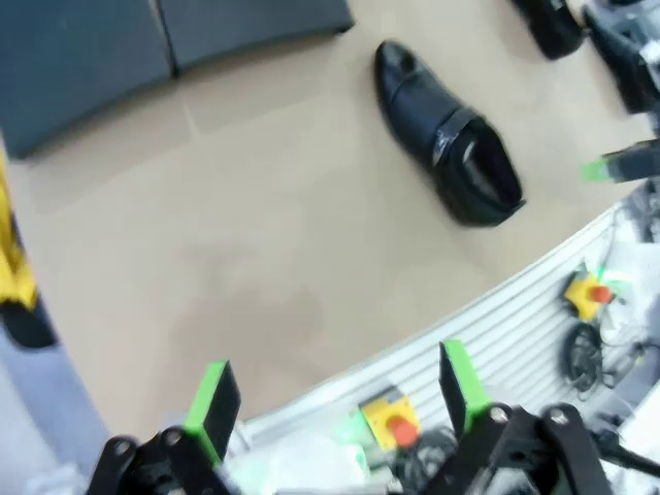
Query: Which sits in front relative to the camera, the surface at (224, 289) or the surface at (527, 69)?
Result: The surface at (224, 289)
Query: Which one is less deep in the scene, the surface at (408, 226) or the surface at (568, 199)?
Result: The surface at (408, 226)
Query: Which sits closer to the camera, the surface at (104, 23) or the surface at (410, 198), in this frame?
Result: The surface at (104, 23)
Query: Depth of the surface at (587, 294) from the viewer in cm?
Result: 63.6 centimetres
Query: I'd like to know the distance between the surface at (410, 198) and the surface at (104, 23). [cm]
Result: 42.4 centimetres
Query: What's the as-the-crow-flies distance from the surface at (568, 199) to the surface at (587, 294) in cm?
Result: 23.6 centimetres
